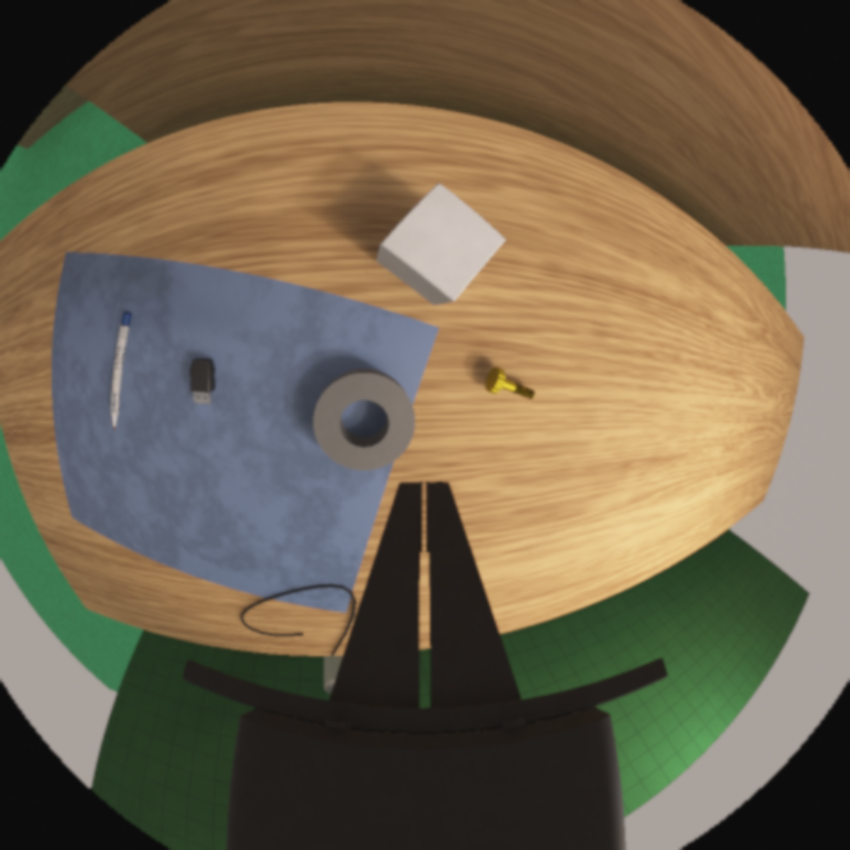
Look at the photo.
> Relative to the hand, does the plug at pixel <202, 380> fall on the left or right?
left
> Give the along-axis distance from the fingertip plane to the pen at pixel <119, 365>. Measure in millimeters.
73
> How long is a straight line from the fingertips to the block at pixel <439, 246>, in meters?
0.118
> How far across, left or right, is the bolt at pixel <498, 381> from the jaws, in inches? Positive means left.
-2.0
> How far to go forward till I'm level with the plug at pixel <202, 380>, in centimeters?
7.9
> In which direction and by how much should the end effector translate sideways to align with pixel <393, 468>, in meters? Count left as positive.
0.023
